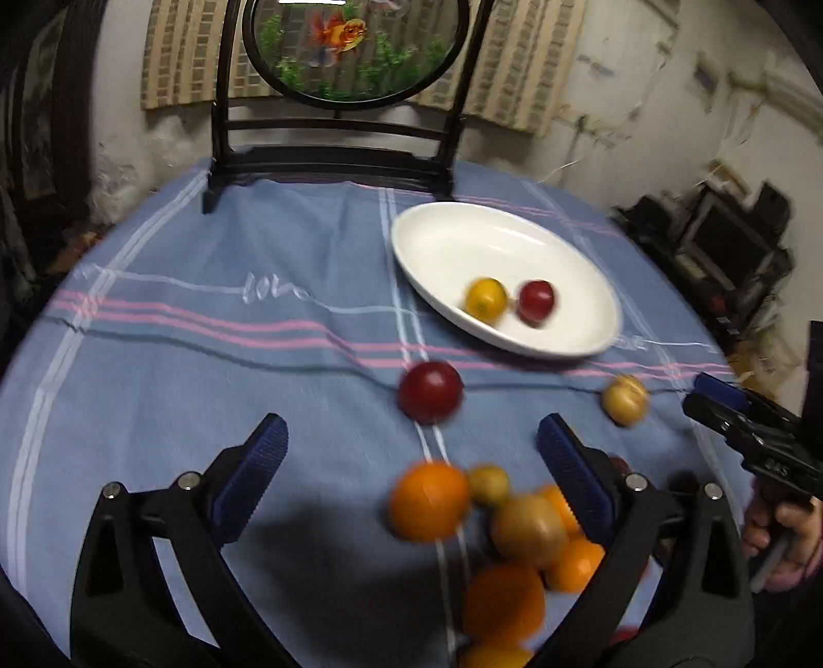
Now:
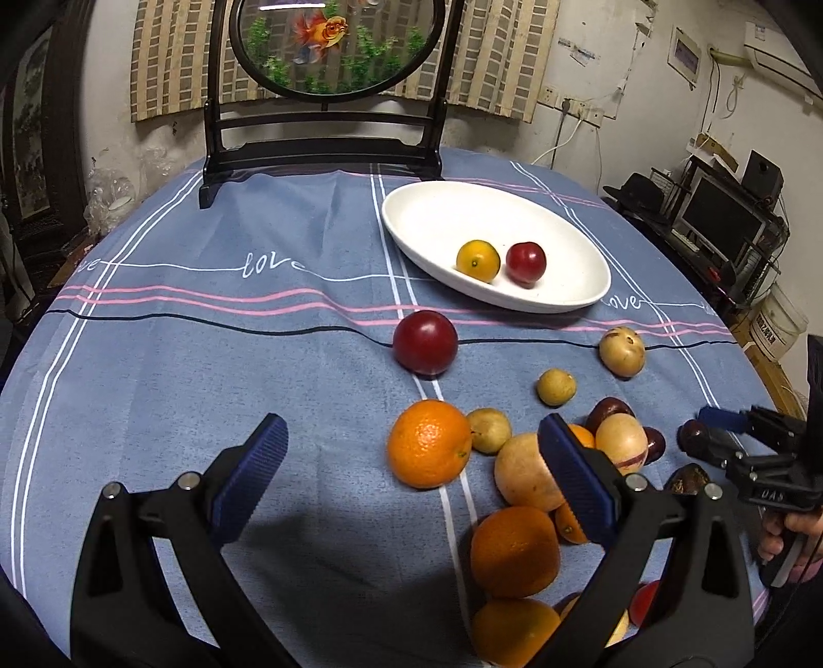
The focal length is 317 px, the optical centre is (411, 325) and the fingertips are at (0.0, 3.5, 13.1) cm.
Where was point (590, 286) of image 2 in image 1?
[599, 329]
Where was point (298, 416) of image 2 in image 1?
[298, 462]
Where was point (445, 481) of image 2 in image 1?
[442, 534]
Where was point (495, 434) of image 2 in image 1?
[493, 492]
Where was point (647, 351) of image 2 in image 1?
[649, 398]
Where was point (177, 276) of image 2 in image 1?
[176, 293]
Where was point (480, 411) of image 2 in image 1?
[481, 466]
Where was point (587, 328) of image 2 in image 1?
[591, 372]
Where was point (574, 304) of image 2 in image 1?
[582, 351]
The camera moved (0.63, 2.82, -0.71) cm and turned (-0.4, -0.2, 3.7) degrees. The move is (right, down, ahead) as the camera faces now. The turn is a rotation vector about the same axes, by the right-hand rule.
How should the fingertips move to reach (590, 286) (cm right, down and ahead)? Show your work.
In image 1: (599, 329)
Lens distortion: too large to triangulate
Depth: about 28.8 cm
Right of the camera: about 18.5 cm
Down from the camera: about -4.0 cm
Offset = (right, down, depth) - fingertips = (18.5, -4.0, 28.8) - (0.0, 3.5, 13.1) = (18.5, -7.5, 15.7) cm
Between the fingers? no
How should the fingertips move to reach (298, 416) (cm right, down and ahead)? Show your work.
In image 1: (298, 462)
Lens distortion: too large to triangulate
Depth: about 16.5 cm
Right of the camera: about -6.4 cm
Down from the camera: about 5.1 cm
Offset = (right, down, depth) - fingertips = (-6.4, 5.1, 16.5) - (0.0, 3.5, 13.1) = (-6.4, 1.6, 3.4) cm
Between the fingers? no
